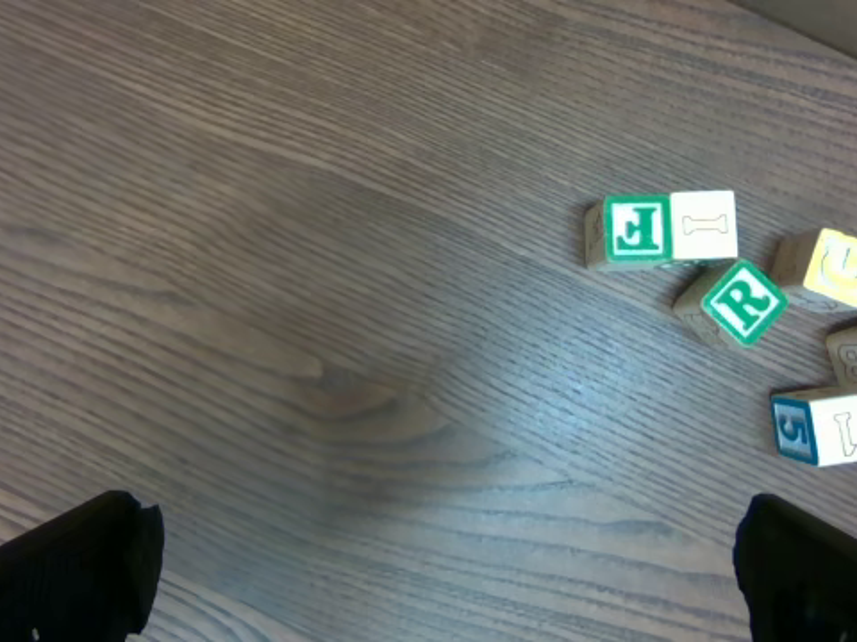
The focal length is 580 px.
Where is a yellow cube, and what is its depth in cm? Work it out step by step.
Location: (827, 264)
Edge pixels: (812, 309), (837, 232)
Size in the image = sqrt((837 - 812)^2 + (309 - 232)^2) = 81 px
Physical size ≈ 3.6 cm
Distance from the camera = focal length * physical size / size in the image = 580 * 3.6 / 81 = 25.8 cm
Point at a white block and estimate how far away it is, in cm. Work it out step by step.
Location: (827, 418)
Edge pixels: (823, 389), (833, 464)
Size in the image = sqrt((833 - 823)^2 + (464 - 389)^2) = 76 px
Physical size ≈ 3.3 cm
Distance from the camera = focal length * physical size / size in the image = 580 * 3.3 / 76 = 25.2 cm
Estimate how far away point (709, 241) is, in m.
0.257
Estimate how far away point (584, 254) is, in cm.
28.8
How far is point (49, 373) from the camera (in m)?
0.281
